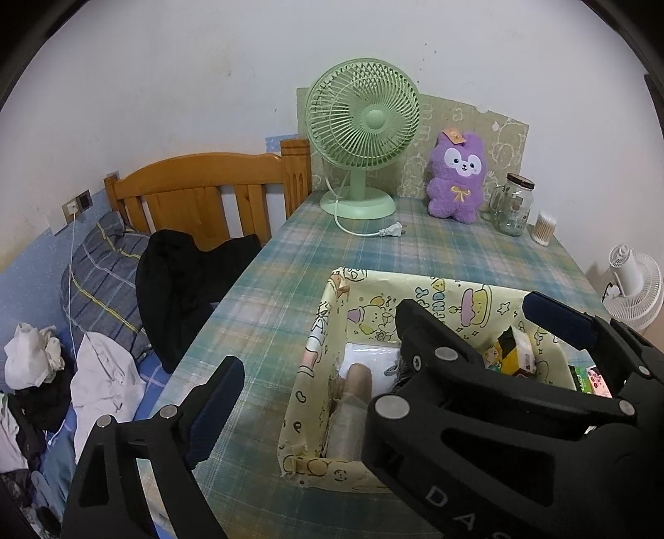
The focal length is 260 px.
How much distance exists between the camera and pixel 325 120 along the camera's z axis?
1.135 ft

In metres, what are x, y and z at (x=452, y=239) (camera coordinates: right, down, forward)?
(0.231, -0.098, 0.455)

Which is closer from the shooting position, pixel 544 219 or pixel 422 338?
pixel 422 338

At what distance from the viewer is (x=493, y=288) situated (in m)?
0.19

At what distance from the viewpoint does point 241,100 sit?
513mm

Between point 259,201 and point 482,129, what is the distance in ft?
2.09

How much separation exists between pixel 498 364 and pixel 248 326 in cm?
26.3

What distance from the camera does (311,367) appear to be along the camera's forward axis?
0.465ft

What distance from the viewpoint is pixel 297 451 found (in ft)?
0.33

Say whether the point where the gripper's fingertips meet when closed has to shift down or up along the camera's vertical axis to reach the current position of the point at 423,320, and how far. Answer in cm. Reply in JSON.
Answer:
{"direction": "up", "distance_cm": 2.3}

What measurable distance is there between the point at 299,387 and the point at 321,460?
0.04 meters

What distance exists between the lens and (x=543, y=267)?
1.302 ft

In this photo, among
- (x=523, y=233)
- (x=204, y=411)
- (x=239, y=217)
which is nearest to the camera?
(x=204, y=411)

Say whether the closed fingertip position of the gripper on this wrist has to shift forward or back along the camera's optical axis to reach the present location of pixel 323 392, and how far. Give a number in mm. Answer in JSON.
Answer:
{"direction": "forward", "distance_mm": 25}

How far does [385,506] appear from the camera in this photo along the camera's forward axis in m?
0.14

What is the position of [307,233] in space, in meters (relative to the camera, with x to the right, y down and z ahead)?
(-0.050, -0.103, 0.458)

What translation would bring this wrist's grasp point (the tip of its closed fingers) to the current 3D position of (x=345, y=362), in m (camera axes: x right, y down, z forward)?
(0.011, 0.036, 0.111)

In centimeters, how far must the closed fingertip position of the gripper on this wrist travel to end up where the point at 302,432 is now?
4.4

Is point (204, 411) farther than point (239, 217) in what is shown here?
No

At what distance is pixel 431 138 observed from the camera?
0.51 meters

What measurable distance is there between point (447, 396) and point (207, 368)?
0.25 meters

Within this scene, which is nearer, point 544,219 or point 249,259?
point 544,219

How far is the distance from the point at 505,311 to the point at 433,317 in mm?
164

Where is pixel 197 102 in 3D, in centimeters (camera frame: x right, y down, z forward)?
(-40.4, -55.2, 51.9)

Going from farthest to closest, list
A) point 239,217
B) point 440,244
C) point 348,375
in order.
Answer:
point 239,217
point 440,244
point 348,375

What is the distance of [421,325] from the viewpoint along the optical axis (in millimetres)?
93

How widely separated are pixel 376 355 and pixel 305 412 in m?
0.14
